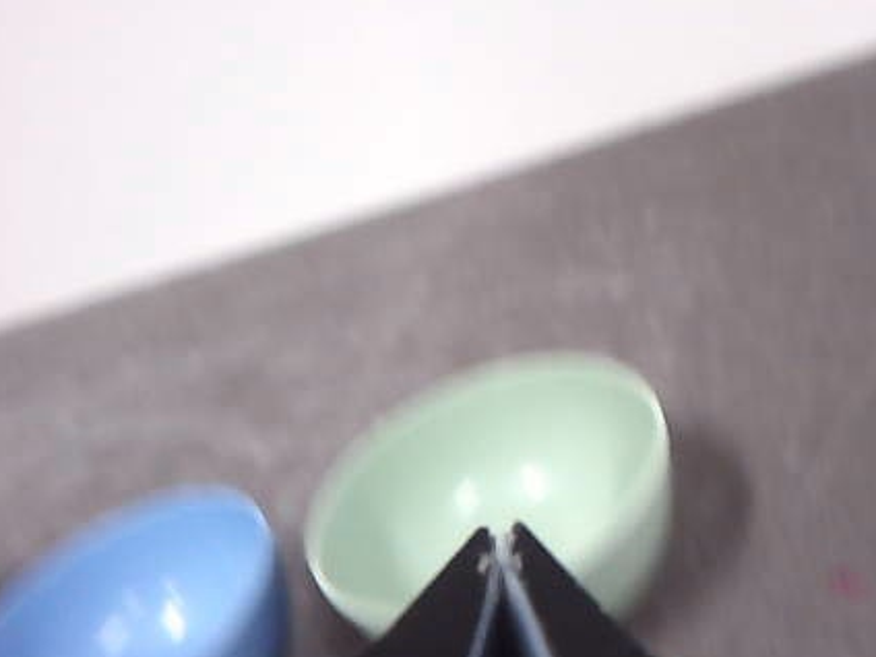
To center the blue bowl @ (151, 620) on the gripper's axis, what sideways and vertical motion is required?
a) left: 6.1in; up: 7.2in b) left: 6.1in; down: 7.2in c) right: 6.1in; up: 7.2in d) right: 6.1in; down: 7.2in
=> b
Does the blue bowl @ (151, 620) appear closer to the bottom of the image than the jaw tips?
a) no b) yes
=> b
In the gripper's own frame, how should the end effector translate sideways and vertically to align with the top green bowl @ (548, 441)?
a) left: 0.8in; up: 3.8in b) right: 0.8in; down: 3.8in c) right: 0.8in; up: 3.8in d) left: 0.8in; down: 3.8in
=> b
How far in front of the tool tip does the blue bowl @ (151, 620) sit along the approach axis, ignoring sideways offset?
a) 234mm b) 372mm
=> a
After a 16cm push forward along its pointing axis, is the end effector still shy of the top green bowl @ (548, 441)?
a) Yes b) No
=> a
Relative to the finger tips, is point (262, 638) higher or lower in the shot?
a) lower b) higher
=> a
